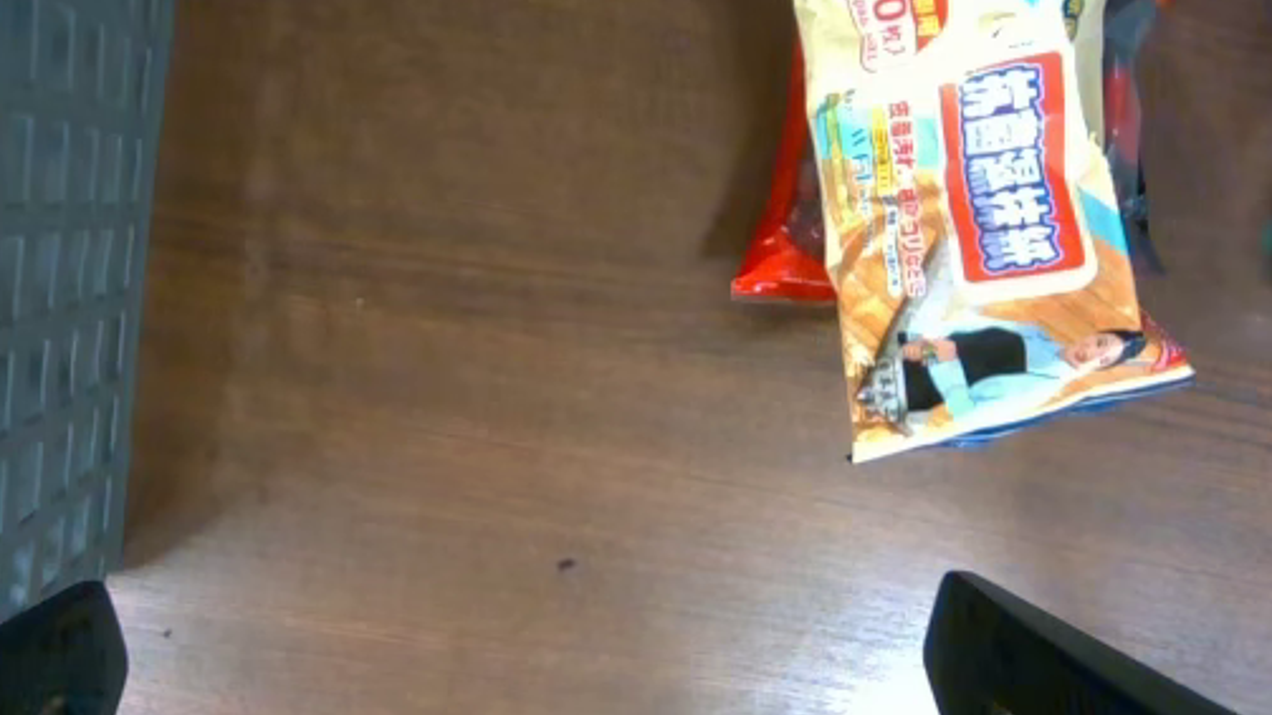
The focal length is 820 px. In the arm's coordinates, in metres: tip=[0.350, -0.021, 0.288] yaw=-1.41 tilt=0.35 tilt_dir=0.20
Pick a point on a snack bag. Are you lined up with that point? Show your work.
Snack bag: pixel (997, 334)
Spot straight below the gripper: (536, 336)
Error right in the image ≈ 0.174 m
Error up in the image ≈ 0.013 m
Image right, in the arm's axes = (cos(yaw), sin(yaw)) = (cos(-1.41), sin(-1.41)) = (0.160, -0.987)
Image up, in the arm's axes = (-sin(yaw), cos(yaw)) = (0.987, 0.160)
Move = error right × image right + error up × image up = 0.174 × (0.160, -0.987) + 0.013 × (0.987, 0.160) = (0.041, -0.170) m
Target = tip + move = (0.350, -0.021) + (0.041, -0.170) = (0.391, -0.191) m
Length of the move = √(0.041² + (-0.170)²) = 0.175 m
Lined up (within 0.02 m)? 0.175 ≥ 0.02, so no
